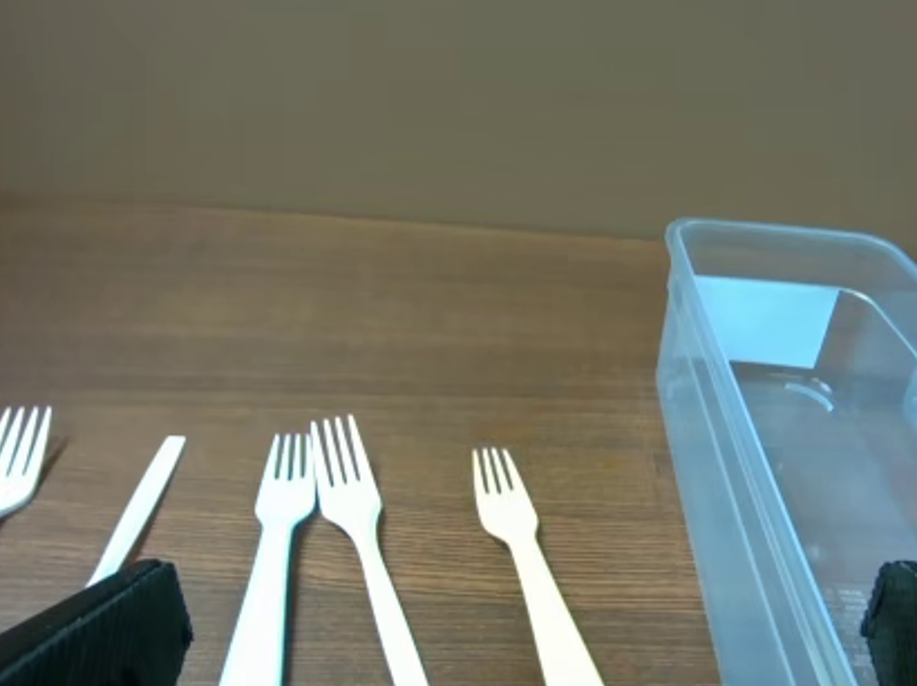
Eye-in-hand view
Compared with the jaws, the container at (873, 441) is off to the right.
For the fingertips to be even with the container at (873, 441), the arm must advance 0.274 meters.
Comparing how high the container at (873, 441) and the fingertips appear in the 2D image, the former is higher.
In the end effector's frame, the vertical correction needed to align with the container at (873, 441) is 0.161 meters down.
